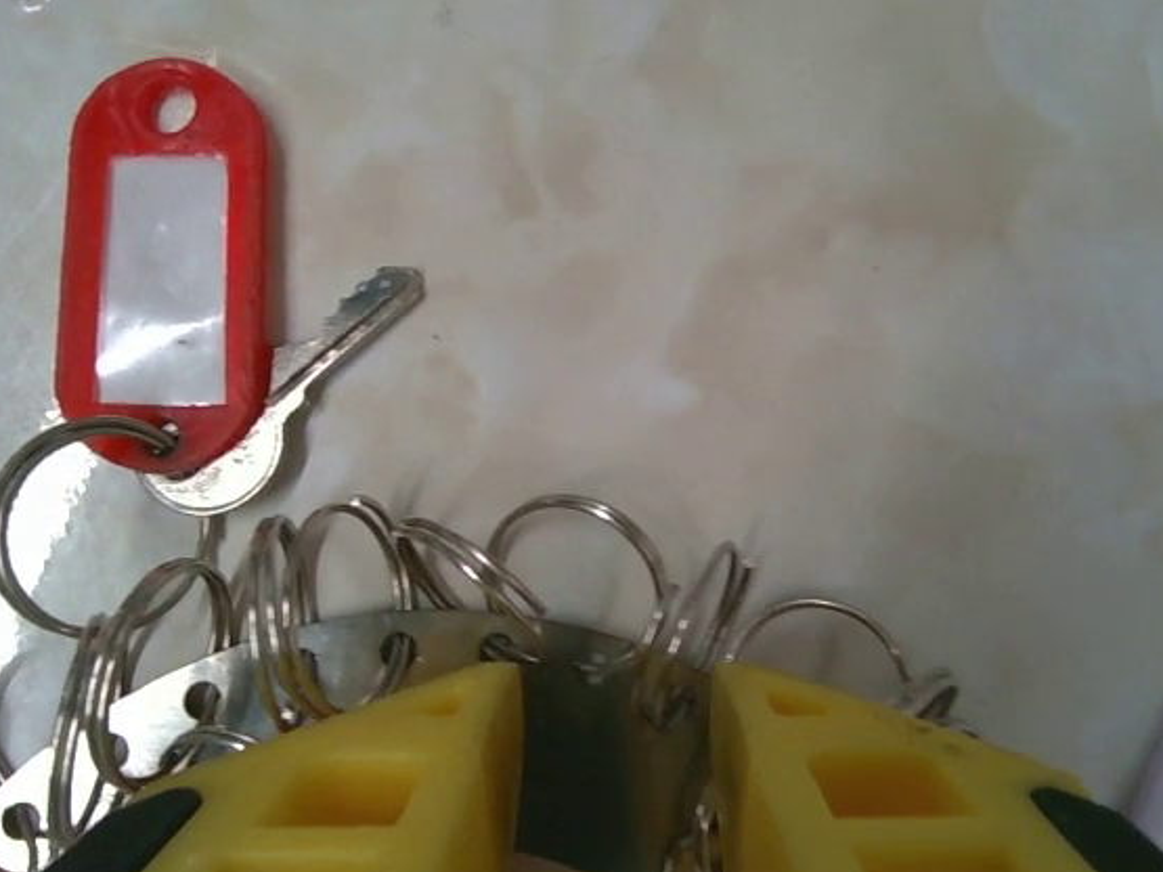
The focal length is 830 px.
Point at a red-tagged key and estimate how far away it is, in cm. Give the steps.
Location: (164, 346)
Endpoints: (162, 59), (162, 472)
Apparent span = 472 - 59 = 413 px
Physical span ≈ 4.9 cm
Depth = focal length * physical span / apparent span = 830 * 4.9 / 413 = 9.8 cm
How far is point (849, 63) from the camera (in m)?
0.11
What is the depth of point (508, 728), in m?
0.08
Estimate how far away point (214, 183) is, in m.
0.10
